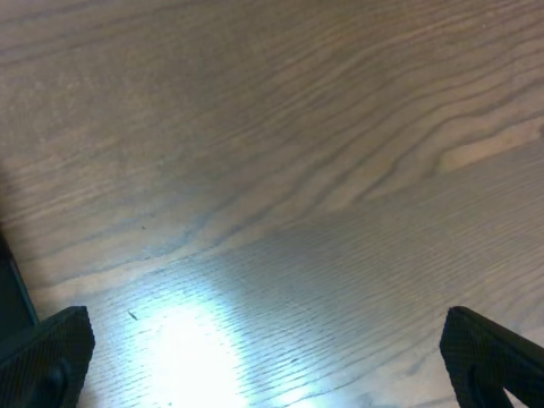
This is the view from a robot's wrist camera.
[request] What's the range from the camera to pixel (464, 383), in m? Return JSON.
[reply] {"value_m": 0.088}
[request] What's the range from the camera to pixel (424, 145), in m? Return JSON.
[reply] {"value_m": 0.321}
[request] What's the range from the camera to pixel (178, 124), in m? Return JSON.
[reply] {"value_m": 0.295}
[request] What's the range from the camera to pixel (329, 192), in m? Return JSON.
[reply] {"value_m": 0.318}
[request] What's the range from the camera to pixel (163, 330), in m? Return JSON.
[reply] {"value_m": 0.321}
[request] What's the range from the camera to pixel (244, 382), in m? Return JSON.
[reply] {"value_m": 0.337}
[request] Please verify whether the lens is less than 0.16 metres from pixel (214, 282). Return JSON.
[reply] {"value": false}
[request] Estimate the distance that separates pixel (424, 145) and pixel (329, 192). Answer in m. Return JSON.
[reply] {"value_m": 0.092}
